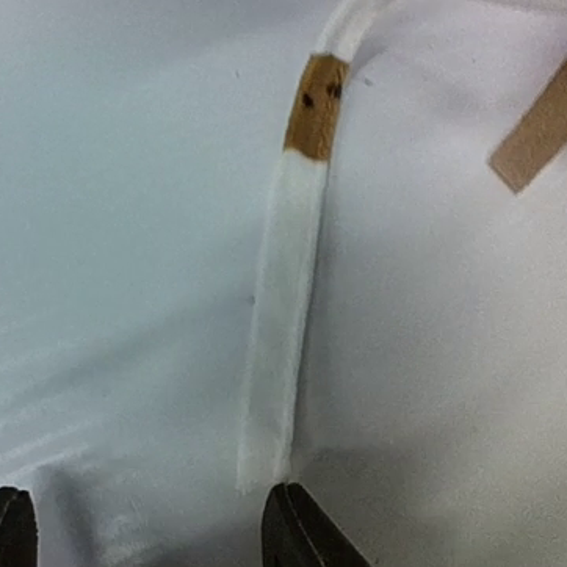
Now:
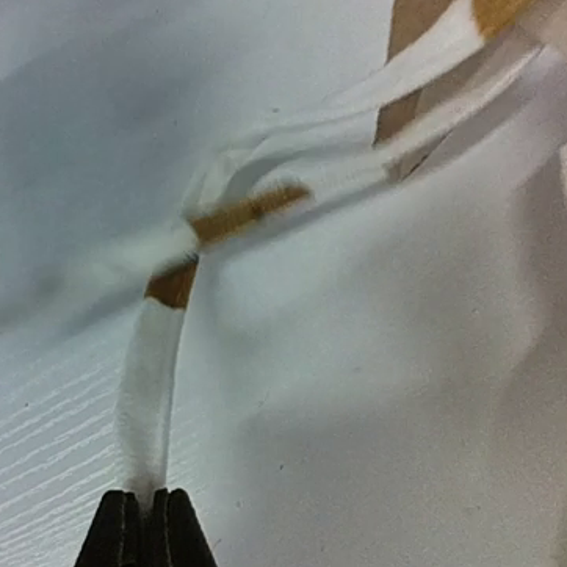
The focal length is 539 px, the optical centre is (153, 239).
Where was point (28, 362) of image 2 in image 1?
[3, 390]
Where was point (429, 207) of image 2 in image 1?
[549, 229]
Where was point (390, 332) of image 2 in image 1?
[514, 382]
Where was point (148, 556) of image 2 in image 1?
on the gripper
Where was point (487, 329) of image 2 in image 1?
out of view
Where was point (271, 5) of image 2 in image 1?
out of view
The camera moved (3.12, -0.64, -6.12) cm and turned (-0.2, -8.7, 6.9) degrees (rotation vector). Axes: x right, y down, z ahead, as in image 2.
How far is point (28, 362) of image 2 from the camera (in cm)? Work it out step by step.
In image 1: (3, 390)
Lens distortion: too large to triangulate
Depth ≈ 17.9 cm
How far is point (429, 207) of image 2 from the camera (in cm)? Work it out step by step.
In image 1: (549, 229)
Lens distortion: too large to triangulate
Depth ≈ 16.3 cm
